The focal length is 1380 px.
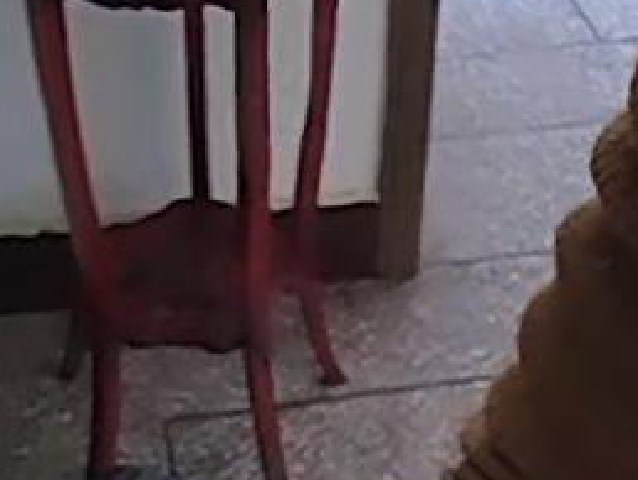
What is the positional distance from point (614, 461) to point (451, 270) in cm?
137.4

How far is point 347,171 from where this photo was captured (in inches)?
64.04

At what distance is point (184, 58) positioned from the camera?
1.42 meters

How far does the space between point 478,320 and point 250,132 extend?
597mm

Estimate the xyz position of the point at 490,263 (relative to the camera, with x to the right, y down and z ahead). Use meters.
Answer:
(0.220, 0.030, 1.777)

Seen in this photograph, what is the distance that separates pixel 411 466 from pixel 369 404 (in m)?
0.09

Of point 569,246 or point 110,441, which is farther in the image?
point 110,441

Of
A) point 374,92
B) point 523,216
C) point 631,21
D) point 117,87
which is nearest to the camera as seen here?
point 117,87

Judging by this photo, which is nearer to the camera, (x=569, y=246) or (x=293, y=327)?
(x=569, y=246)

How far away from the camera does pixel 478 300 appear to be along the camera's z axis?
1732 mm

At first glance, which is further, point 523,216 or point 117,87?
point 523,216

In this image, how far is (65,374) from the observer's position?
1.60 m

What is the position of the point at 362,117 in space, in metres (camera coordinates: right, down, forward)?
(0.050, -0.143, 1.608)

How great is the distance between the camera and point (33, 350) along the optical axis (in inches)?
64.53

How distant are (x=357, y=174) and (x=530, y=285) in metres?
0.28

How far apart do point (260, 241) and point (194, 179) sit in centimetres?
27.0

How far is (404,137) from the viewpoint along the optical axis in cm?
166.2

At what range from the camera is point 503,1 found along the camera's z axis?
255.5 centimetres

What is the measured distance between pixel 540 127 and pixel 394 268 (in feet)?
1.38

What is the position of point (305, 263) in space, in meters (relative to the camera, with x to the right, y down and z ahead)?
(-0.015, 0.026, 1.547)

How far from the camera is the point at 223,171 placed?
1547mm

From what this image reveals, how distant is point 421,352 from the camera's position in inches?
65.61

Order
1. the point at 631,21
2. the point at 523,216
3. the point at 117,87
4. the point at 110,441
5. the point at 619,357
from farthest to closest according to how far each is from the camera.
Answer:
the point at 631,21 > the point at 523,216 > the point at 110,441 > the point at 117,87 > the point at 619,357
